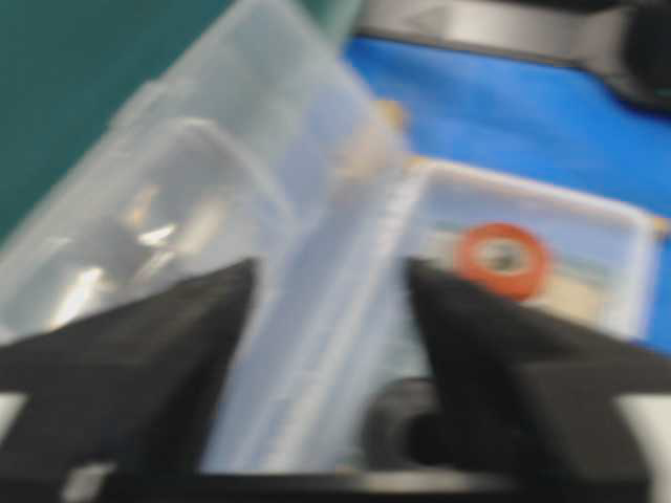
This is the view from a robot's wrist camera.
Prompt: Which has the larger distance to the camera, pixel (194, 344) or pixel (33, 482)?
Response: The farther one is pixel (194, 344).

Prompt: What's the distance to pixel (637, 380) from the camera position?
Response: Close to 8.9 cm.

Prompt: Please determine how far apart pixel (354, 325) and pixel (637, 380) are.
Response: Roughly 37.9 cm.

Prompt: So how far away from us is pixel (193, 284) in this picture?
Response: 13.6 cm.

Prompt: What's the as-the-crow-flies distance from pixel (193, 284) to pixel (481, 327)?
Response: Approximately 5.9 cm.

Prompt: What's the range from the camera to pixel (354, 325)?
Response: Its depth is about 46.6 cm.

